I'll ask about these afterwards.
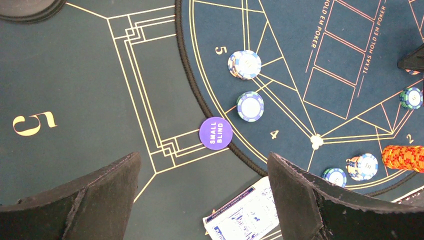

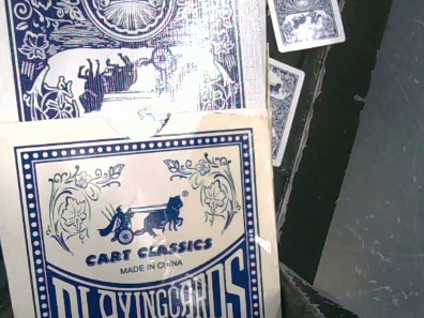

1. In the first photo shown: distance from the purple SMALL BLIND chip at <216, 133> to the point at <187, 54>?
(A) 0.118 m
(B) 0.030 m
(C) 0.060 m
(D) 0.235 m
(A) 0.118 m
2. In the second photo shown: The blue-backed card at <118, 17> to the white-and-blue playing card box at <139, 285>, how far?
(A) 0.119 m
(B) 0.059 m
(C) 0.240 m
(B) 0.059 m
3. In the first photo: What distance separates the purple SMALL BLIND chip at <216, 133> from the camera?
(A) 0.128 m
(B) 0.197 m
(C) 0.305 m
(C) 0.305 m
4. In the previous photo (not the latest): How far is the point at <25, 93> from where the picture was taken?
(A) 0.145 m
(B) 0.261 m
(B) 0.261 m
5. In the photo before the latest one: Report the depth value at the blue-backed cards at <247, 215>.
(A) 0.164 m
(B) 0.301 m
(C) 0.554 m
(B) 0.301 m
